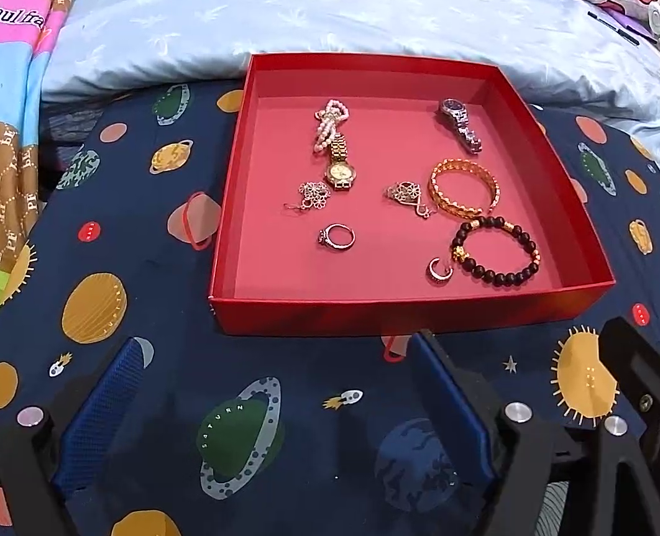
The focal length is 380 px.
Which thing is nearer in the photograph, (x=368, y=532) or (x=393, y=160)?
(x=368, y=532)

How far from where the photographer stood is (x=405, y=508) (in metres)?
0.174

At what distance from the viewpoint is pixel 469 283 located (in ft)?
0.798

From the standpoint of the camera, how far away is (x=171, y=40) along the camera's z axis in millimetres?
326

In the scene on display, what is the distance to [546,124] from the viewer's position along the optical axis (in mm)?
346

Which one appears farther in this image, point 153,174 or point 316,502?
point 153,174

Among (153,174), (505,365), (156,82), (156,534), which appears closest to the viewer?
(156,534)

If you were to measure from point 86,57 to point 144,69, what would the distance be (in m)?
0.089

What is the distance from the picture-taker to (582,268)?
223mm

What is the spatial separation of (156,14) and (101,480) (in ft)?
1.598

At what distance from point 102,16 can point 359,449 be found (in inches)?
22.14

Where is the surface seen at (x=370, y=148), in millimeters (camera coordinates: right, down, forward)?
(35, -97, 303)

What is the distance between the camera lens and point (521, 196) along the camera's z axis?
28.6 centimetres

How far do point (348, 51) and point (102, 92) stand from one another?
0.868 ft

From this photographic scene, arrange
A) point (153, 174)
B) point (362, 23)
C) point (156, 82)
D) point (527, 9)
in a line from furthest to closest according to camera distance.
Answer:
1. point (527, 9)
2. point (362, 23)
3. point (156, 82)
4. point (153, 174)

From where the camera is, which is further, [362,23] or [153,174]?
[362,23]

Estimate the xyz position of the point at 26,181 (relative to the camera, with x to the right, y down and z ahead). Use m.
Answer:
(-0.297, -0.080, 0.283)

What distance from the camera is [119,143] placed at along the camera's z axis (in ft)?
0.997

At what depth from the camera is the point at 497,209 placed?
0.277 metres

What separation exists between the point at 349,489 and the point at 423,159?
24.7 centimetres

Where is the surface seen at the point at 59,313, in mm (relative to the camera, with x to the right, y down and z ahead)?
(-182, 36, 213)

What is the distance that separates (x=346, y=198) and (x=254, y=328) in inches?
4.77

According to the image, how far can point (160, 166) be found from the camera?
28.6 cm
